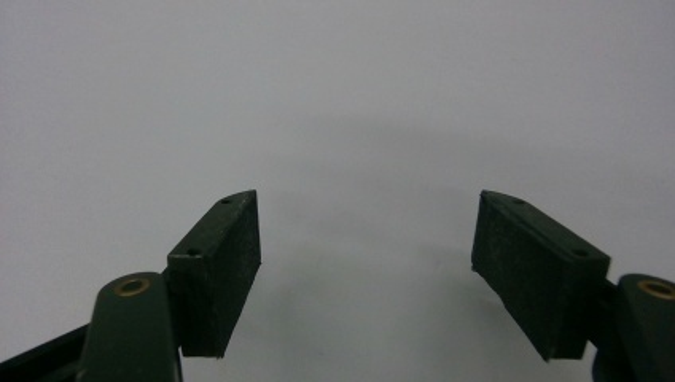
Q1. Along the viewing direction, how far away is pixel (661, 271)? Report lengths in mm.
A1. 108 mm

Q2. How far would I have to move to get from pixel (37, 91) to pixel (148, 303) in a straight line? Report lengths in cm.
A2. 18.1 cm

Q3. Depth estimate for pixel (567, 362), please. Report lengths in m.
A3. 0.084 m

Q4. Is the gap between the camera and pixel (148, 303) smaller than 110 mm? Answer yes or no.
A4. yes

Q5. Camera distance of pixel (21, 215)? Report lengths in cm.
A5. 13.2 cm

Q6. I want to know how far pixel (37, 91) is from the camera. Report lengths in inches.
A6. 6.8 in

